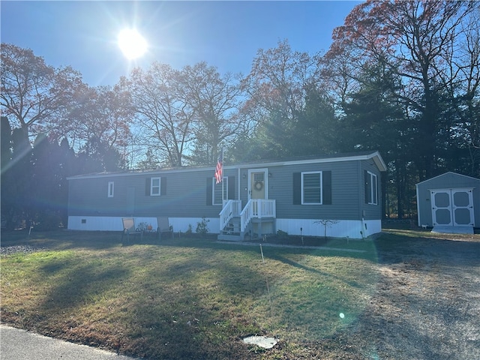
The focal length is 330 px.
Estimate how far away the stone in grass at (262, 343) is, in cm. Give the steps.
Opposite edges: (243, 338), (276, 344)
True size: about 37.5 cm
Apparent size = sqrt((276 - 243)^2 + (344 - 338)^2) = 34 px
Depth = focal length * true size / apparent size = 330 * 37.5 / 34 = 364.0 cm
